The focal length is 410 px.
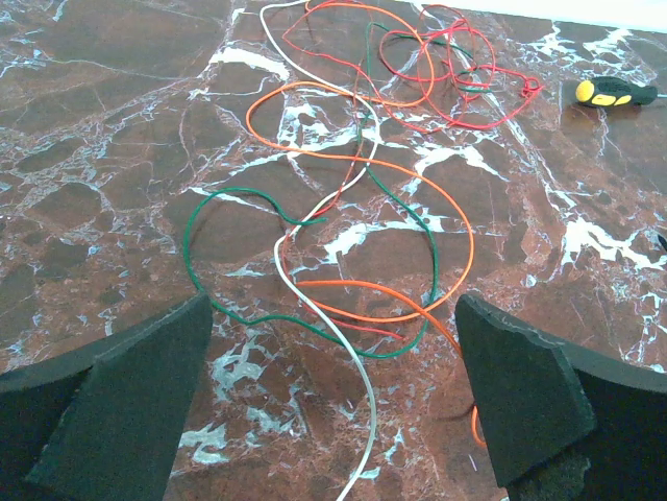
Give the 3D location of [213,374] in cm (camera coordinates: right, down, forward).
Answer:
(-6.0, 6.0, 19.9)

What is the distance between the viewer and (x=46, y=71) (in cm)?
28.6

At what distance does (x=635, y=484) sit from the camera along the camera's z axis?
0.212ft

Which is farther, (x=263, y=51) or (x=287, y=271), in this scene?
(x=263, y=51)

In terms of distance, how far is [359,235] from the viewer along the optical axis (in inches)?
10.06

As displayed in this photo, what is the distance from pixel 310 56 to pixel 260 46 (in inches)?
1.67

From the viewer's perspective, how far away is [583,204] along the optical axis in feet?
1.00

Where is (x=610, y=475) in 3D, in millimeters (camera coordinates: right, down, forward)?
(47, 38, 70)

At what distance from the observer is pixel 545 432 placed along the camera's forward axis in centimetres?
8.7

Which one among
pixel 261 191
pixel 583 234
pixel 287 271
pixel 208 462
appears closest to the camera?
pixel 208 462

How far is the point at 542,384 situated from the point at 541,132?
0.31 m

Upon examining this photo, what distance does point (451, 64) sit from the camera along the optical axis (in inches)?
14.58

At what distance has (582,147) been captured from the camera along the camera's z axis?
339 millimetres

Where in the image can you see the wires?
(360, 172)

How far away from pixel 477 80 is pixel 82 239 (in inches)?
13.26

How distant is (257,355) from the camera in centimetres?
20.8

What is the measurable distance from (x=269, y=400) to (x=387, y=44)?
0.32 meters

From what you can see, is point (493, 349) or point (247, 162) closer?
point (493, 349)
